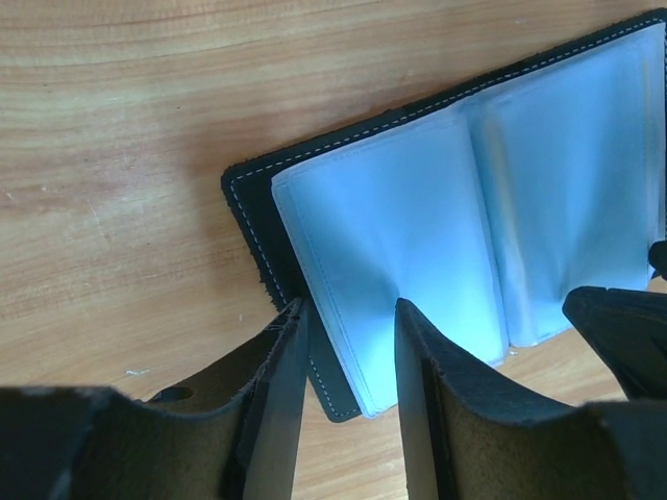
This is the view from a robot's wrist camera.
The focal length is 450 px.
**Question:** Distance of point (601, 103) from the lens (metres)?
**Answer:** Close to 0.144 metres.

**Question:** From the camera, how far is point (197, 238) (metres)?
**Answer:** 0.140 metres from the camera.

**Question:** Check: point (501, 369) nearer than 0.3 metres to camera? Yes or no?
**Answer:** yes

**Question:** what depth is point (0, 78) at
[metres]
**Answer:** 0.116 metres or so.

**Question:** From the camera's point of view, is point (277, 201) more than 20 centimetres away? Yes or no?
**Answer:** no

